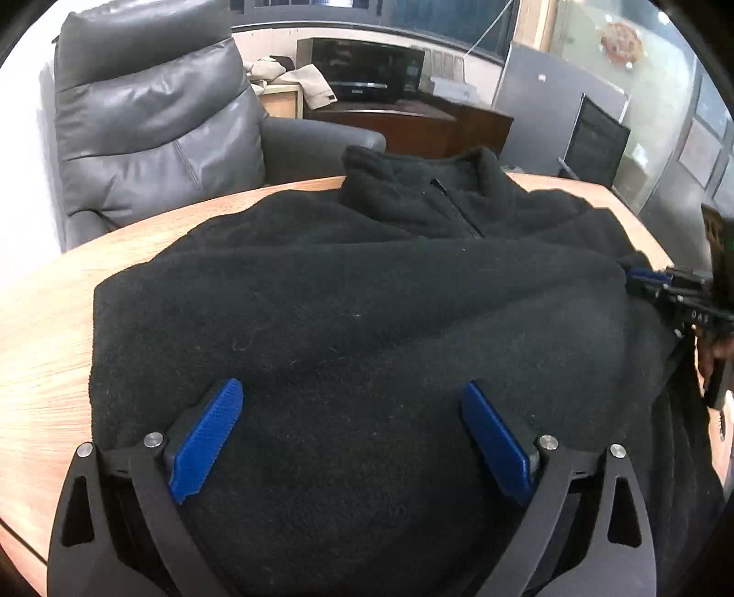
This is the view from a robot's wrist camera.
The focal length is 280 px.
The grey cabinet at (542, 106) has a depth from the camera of 108.4 centimetres.
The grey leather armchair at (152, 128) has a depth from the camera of 43.0 centimetres.
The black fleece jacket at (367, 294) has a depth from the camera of 12.7 centimetres.
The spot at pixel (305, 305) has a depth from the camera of 12.2 centimetres.
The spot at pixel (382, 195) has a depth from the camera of 19.9 centimetres.
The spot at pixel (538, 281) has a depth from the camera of 14.5 centimetres.
